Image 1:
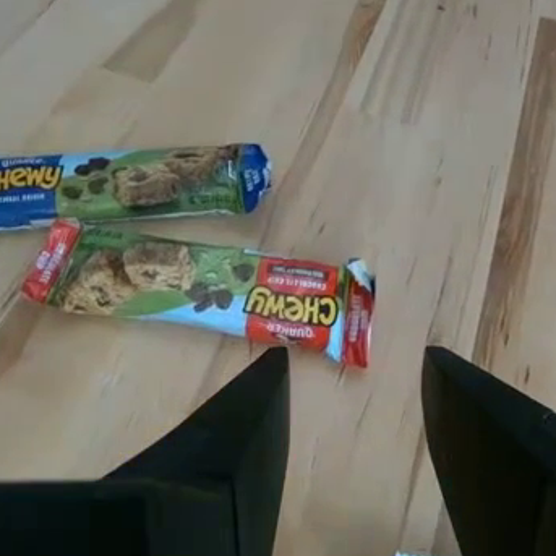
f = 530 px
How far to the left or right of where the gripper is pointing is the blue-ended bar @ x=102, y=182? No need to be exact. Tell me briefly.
Best guess: 9 centimeters to the left.
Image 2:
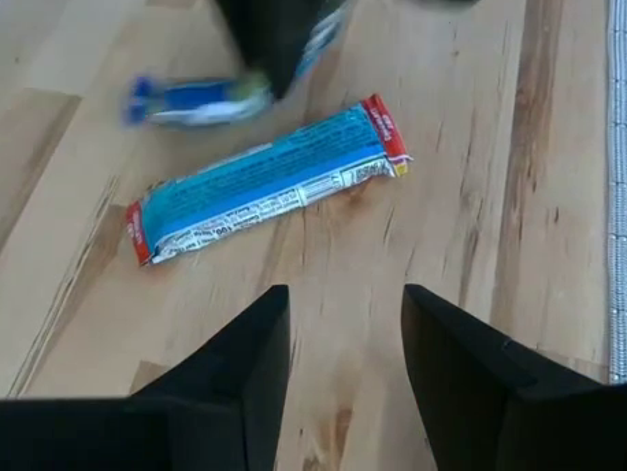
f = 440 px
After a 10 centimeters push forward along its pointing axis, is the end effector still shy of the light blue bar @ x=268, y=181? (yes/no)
no
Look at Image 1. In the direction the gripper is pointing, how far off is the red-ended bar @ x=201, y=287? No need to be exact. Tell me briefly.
Looks like 9 centimeters.
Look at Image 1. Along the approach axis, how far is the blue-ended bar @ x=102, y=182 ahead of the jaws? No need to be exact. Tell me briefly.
The blue-ended bar @ x=102, y=182 is 12 centimeters ahead.
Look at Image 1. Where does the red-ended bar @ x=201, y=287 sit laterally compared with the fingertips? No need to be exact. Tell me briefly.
For the red-ended bar @ x=201, y=287: 5 centimeters to the left.
